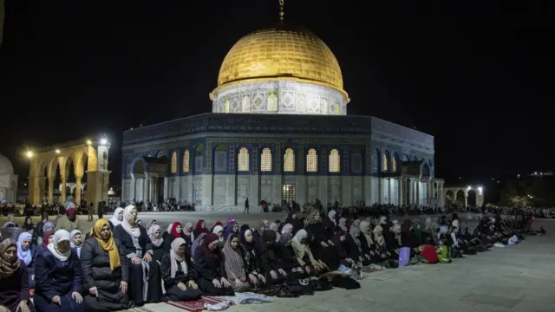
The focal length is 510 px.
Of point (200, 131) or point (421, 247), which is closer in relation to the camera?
point (421, 247)

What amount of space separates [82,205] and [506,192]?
52130mm

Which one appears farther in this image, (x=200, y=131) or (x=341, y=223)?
(x=200, y=131)

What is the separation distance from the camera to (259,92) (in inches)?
1533

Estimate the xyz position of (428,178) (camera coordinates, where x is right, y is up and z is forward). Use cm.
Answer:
(1192, -174, 4053)

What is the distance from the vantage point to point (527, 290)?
8469 millimetres

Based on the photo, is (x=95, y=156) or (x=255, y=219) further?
(x=95, y=156)

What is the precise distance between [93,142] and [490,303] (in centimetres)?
2831

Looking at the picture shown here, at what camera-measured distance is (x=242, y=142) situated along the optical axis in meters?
34.7

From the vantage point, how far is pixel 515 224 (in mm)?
20500

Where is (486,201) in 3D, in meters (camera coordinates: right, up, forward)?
(27.83, -6.05, 68.38)

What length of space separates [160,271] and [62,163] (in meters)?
34.1

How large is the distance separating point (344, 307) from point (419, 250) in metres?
5.41

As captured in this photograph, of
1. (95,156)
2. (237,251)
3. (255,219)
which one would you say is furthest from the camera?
(95,156)

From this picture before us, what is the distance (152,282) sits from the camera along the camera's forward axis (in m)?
7.50

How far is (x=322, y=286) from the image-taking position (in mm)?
8289

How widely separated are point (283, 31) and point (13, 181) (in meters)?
25.3

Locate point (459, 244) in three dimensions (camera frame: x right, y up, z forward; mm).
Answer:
(4834, -2365, 13688)

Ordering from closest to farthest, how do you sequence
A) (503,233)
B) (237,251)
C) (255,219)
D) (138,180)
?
(237,251) < (503,233) < (255,219) < (138,180)

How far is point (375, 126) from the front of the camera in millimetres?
36531

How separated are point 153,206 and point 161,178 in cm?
613

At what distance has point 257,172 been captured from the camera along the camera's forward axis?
113ft

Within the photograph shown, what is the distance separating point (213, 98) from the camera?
42906 millimetres
